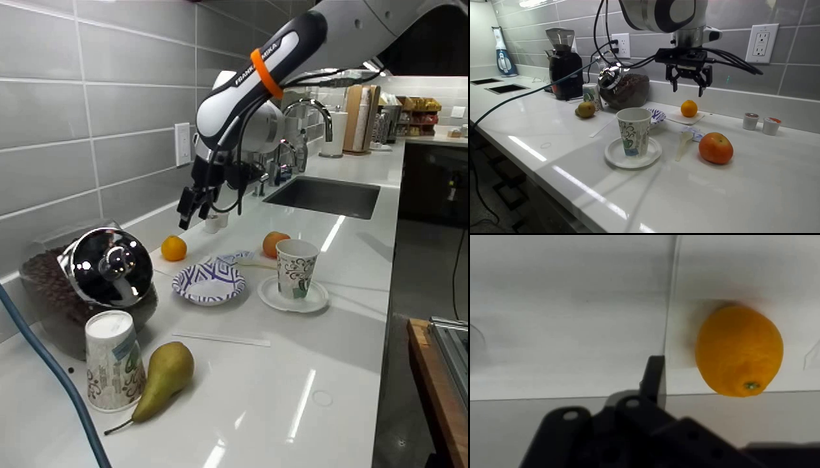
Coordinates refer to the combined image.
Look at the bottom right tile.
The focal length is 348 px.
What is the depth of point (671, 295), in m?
0.254
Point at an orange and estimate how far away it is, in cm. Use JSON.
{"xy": [739, 350], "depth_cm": 22.3}
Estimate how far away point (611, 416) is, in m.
0.114
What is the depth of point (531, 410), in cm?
30.1
